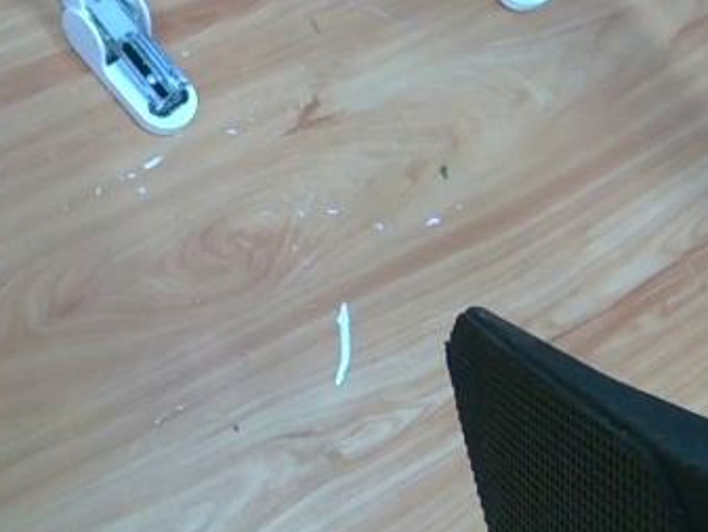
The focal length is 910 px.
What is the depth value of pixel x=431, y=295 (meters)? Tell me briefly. Measured from the camera, pixel x=431, y=295 is 0.399 m away.
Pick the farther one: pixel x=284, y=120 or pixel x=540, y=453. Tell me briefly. Between pixel x=540, y=453 and pixel x=284, y=120, the one that lies farther from the camera is pixel x=284, y=120.
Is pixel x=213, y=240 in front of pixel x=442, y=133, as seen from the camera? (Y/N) Y
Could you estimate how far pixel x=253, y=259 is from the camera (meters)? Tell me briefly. Along the camera's viewing axis, pixel x=253, y=259 is 0.371 m out.
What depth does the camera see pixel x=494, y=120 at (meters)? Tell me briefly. The z-distance from the camera to pixel x=494, y=120 is 0.438 m.
